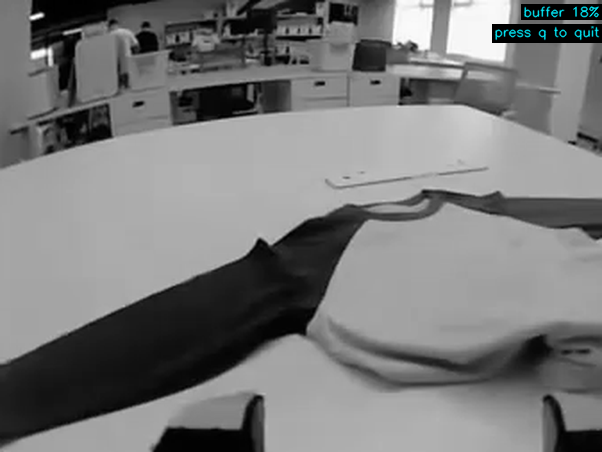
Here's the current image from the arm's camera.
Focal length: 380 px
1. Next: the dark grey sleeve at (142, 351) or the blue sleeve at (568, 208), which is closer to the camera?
dark grey sleeve
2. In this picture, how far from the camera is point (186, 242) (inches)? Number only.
17.0
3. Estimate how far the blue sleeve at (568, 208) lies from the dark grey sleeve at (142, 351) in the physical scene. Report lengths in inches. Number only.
22.8
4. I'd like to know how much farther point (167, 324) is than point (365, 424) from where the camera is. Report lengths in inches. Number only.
3.6
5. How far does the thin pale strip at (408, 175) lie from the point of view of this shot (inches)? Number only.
23.2
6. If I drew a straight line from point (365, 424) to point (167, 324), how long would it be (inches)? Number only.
7.2
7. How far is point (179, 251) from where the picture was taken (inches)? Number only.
16.4
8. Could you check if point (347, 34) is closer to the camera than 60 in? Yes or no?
no
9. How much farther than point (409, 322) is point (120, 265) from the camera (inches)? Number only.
4.8
